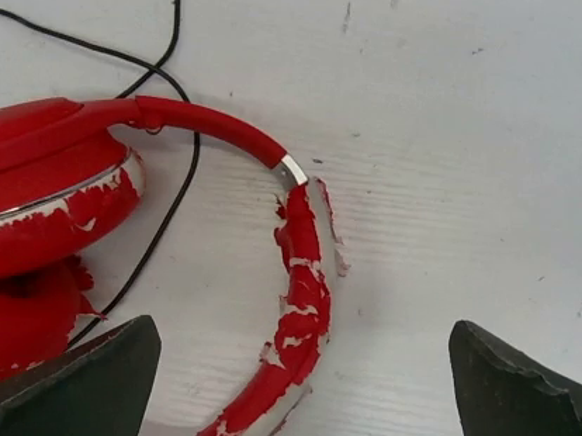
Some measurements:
Prompt: For this image, determine the depth of the worn red-and-white headband located at x=304, y=308. Use centimetres. Return JSON.
Response: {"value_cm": 23.1}

Prompt: Is it the spot at pixel x=37, y=220 or the spot at pixel x=572, y=279 that's farther from the camera? Return JSON.
Response: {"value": "spot at pixel x=572, y=279"}

Prompt: What's the 3D distance the worn red-and-white headband located at x=304, y=308 to the spot at pixel x=508, y=401, in centimetres? Return JSON.
Response: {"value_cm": 13.6}

Prompt: Tell me how far into the scene the spot at pixel x=508, y=401 sits, measured from the camera. Use centimetres. Return JSON.
Response: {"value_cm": 10.0}

Prompt: Please report the distance between the lens and the spot at pixel x=395, y=199. Use centimetres. Return JSON.
Response: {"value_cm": 26.1}

Prompt: Quick one: depth of the headphones located at x=18, y=193, in centimetres? Return JSON.
Response: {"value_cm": 19.6}

